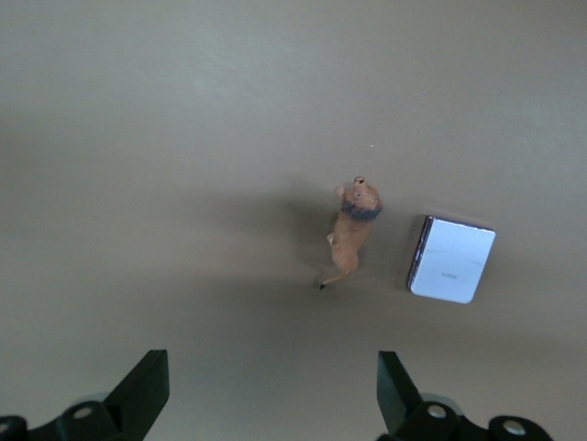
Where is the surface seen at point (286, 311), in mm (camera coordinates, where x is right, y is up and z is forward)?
(-11, -97, 394)

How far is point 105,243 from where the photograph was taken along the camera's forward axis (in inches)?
14.32

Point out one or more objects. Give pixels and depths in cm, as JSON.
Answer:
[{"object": "lion", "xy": [350, 231], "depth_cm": 32.4}]

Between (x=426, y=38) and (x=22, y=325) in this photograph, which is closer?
(x=426, y=38)

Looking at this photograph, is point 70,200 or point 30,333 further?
point 30,333

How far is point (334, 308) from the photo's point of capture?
0.40 meters

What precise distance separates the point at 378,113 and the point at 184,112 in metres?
0.19

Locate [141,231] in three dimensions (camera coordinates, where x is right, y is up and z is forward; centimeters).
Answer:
(-15.8, -0.7, 36.3)

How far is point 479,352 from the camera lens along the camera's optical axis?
42.0 centimetres

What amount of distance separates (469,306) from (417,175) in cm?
16.7

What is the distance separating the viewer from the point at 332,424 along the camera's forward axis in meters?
0.43

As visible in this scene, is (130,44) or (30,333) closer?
(130,44)

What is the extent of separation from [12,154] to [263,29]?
0.27 metres

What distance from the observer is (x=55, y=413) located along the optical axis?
408mm

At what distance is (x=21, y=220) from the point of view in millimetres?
353

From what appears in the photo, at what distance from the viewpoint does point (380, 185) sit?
365mm

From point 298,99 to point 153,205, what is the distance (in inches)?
7.00

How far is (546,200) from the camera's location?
1.243 ft
